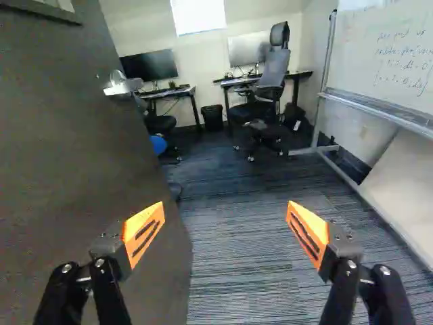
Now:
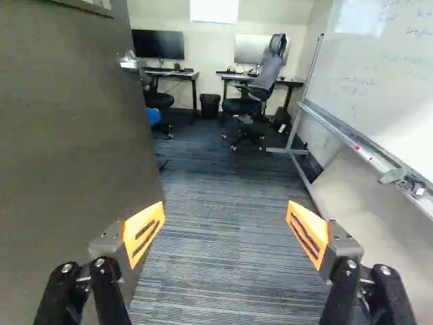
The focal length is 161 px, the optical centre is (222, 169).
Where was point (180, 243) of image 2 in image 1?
[222, 301]
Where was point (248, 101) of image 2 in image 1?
[258, 104]
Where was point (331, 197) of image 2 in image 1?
[395, 200]
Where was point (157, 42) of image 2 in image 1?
[148, 65]
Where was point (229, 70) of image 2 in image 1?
[226, 76]
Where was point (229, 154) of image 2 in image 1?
[247, 167]
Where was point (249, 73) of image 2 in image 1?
[249, 75]
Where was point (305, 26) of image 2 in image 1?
[300, 13]
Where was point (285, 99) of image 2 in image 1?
[292, 93]
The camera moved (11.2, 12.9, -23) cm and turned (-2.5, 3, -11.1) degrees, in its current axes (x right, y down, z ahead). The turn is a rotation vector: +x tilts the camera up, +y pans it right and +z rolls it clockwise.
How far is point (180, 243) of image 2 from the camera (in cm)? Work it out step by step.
In image 1: (222, 301)
Lens distortion: small
Without the rotation = (222, 301) rotated by (2.5, -3, 11.1) degrees = (190, 287)
Shift in y = 287 - 243 = 44 px
Pixels from centre = 287 - 169 = 118 px
Depth = (focal length * move down - pixels from centre * move ahead) / shift = (161 * 12.9 - 118 * (-23)) / 44 = (2076.9 - (-2714)) / 44 = 4790.9 / 44 = 108.9 cm
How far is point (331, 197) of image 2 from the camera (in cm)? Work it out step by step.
In image 1: (395, 200)
Lens distortion: too large to triangulate
Estimated depth ~ 128.6 cm
